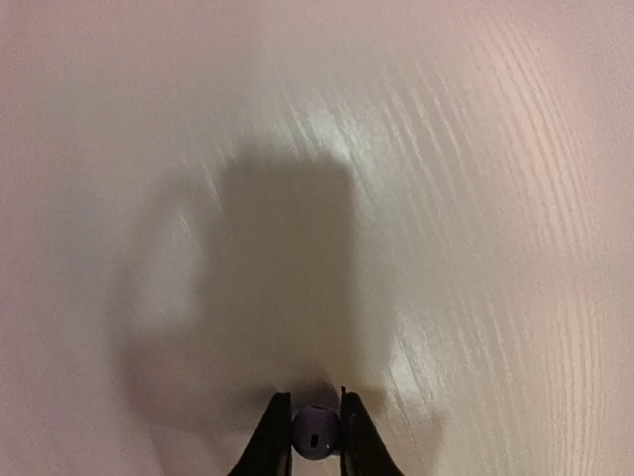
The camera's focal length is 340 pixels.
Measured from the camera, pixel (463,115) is 8.6 centimetres away.
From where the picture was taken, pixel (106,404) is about 9.6 centimetres away.
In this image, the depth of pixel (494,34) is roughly 8.2 centimetres.
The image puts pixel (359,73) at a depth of 8.4 centimetres.
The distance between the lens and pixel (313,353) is 9.3 centimetres.
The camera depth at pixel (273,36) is 8.2 centimetres.
